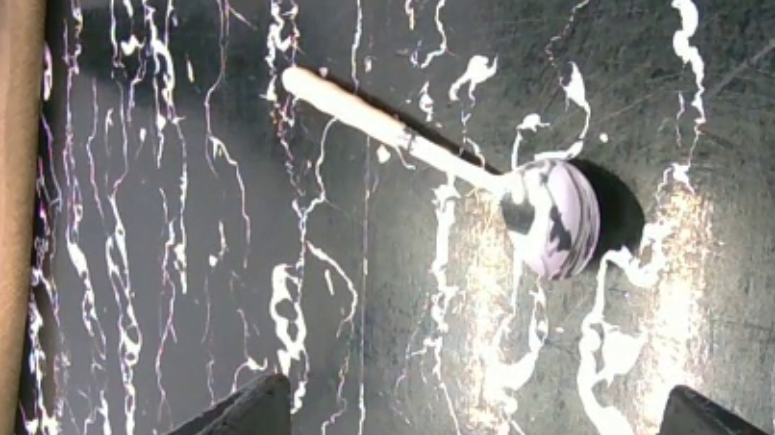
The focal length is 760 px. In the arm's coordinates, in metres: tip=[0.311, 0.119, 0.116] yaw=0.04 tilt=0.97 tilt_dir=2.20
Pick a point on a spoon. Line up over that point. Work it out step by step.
Spoon: pixel (550, 204)
Going straight down, the gripper lands at: (686, 329)
Gap right in the image ≈ -0.036 m
Gap up in the image ≈ 0.038 m
Image right, in the arm's axes = (cos(yaw), sin(yaw)) = (cos(0.04), sin(0.04)) = (0.999, 0.040)
Image up, in the arm's axes = (-sin(yaw), cos(yaw)) = (-0.040, 0.999)
Move = gap right * image right + gap up * image up = -0.036 * (0.999, 0.040) + 0.038 * (-0.040, 0.999) = (-0.037, 0.037) m
Target = tip + move = (0.311, 0.119) + (-0.037, 0.037) = (0.274, 0.156) m
Length of the move = sqrt((-0.037)^2 + 0.037^2) = 0.052 m
Lined up already (within 0.02 m)? 0.052 >= 0.02, so no
